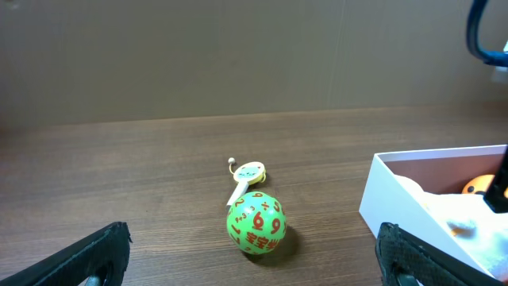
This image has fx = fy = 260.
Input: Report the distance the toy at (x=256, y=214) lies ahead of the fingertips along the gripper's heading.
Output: 130mm
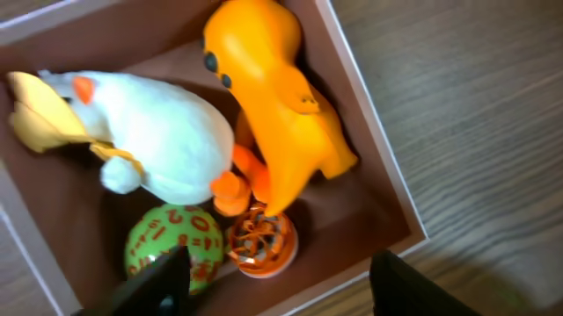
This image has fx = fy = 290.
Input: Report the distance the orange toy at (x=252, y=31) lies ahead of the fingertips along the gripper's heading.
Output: 123mm
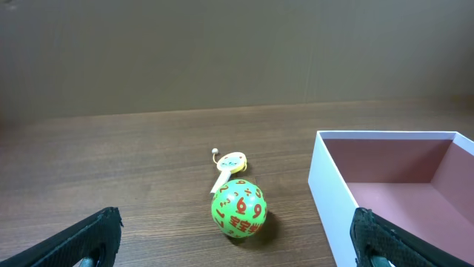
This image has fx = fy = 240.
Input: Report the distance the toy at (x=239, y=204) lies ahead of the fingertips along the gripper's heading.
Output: 127mm
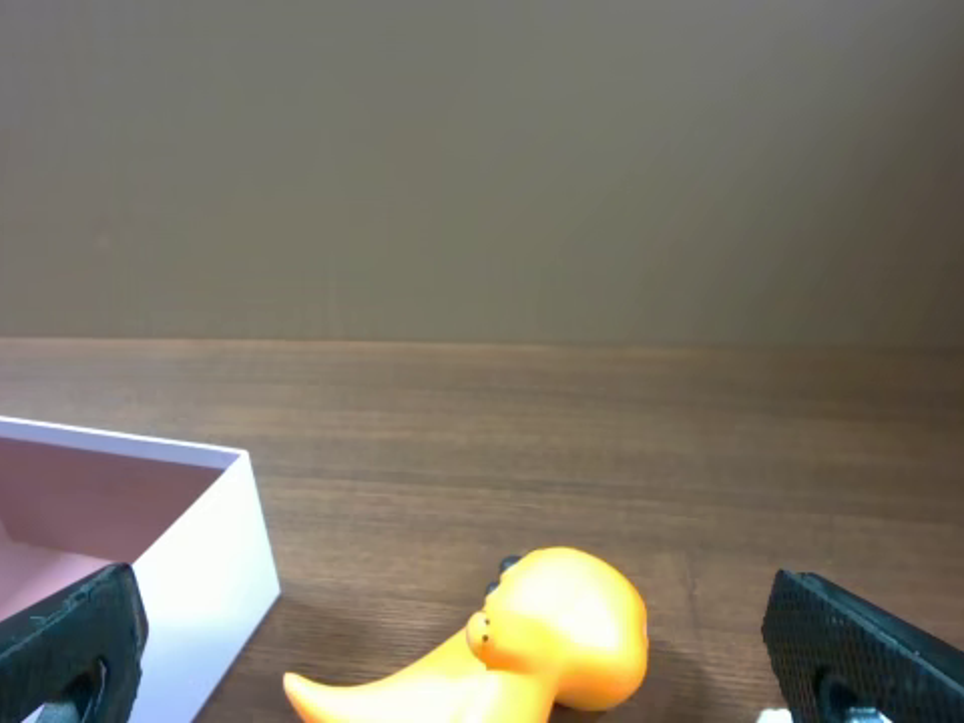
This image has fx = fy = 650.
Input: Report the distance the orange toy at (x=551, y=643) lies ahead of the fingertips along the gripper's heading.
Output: 108mm
